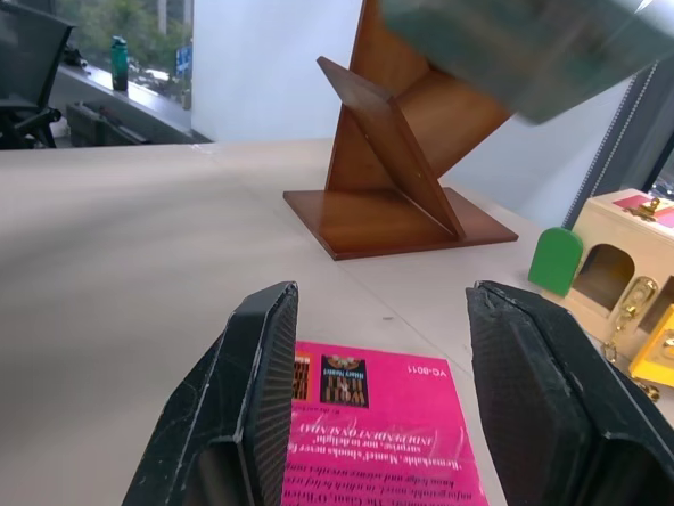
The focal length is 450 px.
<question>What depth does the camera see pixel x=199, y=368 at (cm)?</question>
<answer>about 6.9 centimeters</answer>
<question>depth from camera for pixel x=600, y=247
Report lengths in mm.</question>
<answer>about 416 millimeters</answer>
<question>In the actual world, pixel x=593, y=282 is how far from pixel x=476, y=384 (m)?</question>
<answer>about 0.406 meters</answer>
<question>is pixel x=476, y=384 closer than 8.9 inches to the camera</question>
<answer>yes</answer>
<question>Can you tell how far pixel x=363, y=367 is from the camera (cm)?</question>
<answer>about 29.6 centimeters</answer>
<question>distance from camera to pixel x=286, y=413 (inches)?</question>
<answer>about 3.1 inches</answer>
